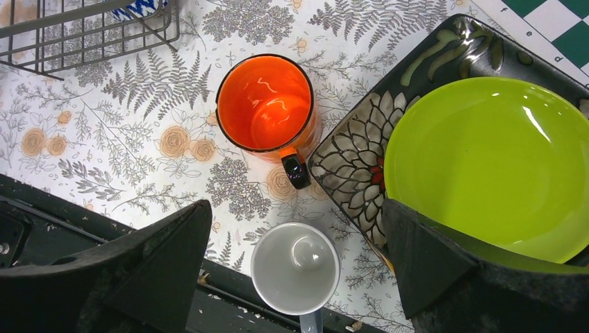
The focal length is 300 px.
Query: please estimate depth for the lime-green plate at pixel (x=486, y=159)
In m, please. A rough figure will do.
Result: ~0.23 m
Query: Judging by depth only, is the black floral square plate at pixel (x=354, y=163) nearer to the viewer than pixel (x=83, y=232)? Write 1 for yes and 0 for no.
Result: 1
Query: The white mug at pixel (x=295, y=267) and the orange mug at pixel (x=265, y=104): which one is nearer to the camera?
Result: The white mug
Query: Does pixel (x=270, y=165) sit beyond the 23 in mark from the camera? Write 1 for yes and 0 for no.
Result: 0
